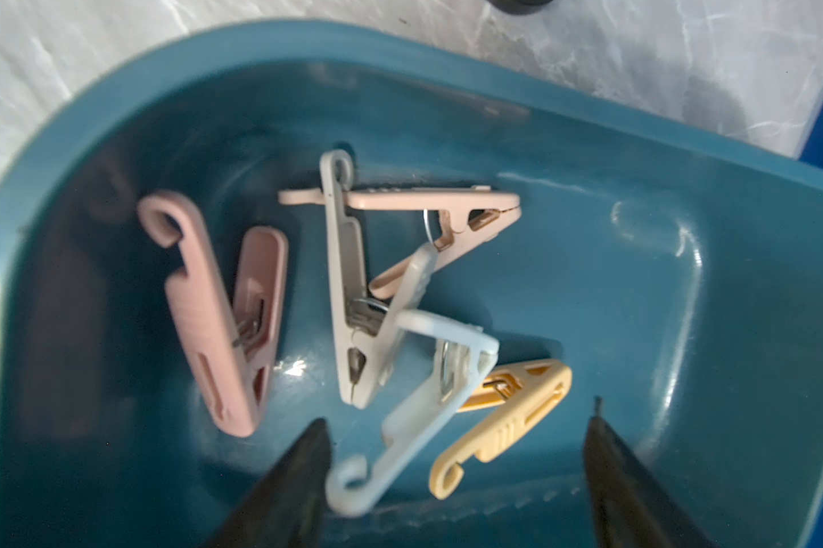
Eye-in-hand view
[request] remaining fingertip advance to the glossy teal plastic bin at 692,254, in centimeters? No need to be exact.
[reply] 10 cm
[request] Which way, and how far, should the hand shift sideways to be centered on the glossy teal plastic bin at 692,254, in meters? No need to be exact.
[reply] 0.12 m to the right
